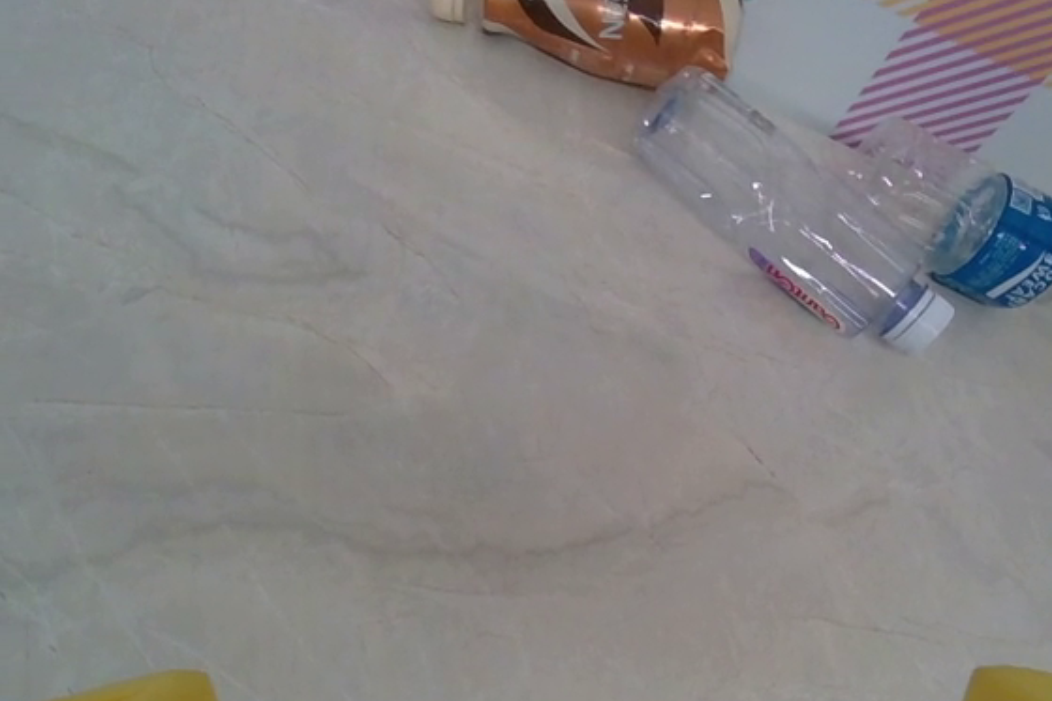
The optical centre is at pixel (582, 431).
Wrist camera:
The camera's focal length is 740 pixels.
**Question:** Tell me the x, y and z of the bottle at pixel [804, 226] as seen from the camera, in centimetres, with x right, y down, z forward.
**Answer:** (10.8, -9.9, 35.6)

